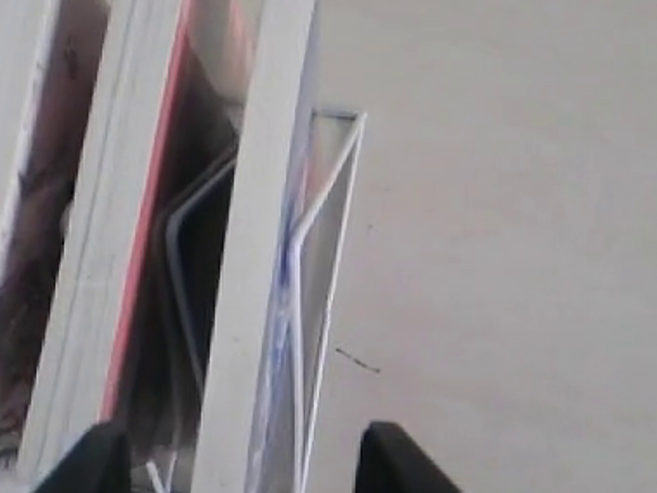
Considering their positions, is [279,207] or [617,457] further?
[617,457]

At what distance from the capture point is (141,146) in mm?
192

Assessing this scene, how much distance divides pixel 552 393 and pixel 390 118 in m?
0.142

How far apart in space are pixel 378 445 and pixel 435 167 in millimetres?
300

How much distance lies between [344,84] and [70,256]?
24.5cm

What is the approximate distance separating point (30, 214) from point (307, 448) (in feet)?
0.694

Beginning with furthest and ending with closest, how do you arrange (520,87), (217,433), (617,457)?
(520,87), (617,457), (217,433)

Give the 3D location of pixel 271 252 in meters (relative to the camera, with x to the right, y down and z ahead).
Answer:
(-0.013, 0.001, 0.187)

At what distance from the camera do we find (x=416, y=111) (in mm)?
406

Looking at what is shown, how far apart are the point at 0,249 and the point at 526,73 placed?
0.919 ft

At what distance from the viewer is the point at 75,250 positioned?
18.8 cm

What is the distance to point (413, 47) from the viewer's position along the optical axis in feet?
1.350

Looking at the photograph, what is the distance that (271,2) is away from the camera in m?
0.200

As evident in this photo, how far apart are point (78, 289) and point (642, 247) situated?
0.276m

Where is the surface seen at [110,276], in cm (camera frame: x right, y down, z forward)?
(-4.9, 0.7, 18.7)

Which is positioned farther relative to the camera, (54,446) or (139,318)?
(139,318)

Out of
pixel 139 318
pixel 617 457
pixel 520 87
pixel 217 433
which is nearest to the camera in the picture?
pixel 217 433

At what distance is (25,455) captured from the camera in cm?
18.0

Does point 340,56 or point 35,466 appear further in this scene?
point 340,56

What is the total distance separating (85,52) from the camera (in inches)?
8.59

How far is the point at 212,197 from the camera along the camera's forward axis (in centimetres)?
24.5

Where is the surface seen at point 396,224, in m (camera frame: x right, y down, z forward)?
(0.031, -0.010, 0.396)

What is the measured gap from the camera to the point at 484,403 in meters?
0.379
